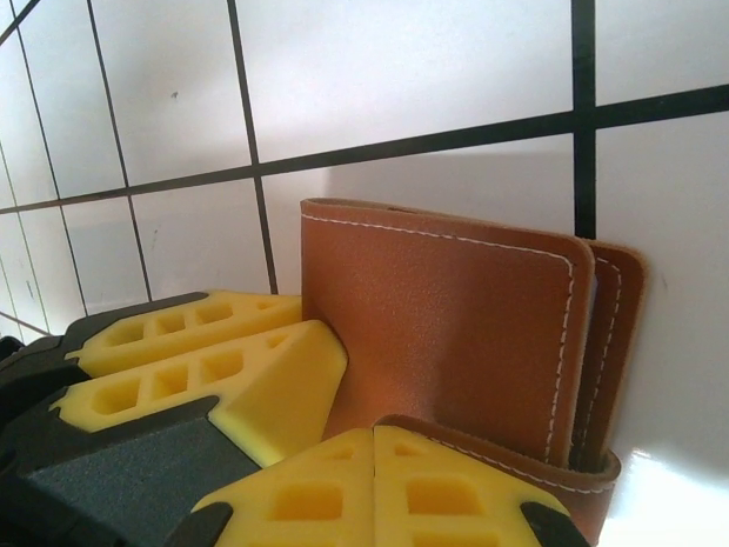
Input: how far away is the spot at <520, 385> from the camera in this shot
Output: Approx. 8.4 cm.
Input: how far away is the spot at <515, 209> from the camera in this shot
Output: Approx. 9.7 cm.
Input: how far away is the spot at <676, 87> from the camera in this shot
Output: Approx. 7.5 cm.
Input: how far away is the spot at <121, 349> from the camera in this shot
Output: Approx. 11.8 cm.
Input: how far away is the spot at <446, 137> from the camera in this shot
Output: Approx. 10.4 cm.
